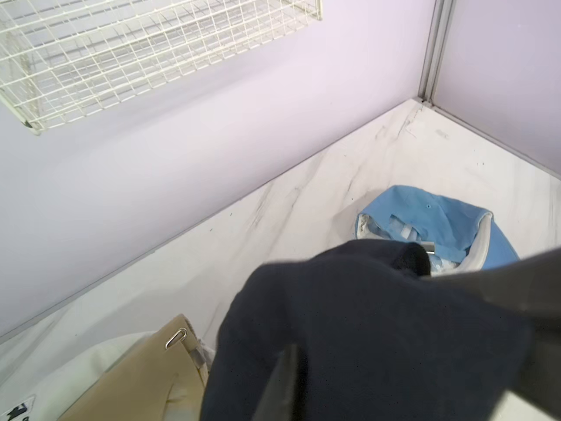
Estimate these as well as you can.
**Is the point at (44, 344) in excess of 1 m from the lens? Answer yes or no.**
No

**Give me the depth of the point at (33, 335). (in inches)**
19.6 in

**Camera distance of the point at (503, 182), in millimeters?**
503 mm

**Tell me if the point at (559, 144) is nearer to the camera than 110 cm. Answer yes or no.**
Yes

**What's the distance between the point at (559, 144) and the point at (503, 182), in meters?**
0.159 m

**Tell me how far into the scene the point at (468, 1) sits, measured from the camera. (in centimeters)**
54.5 cm

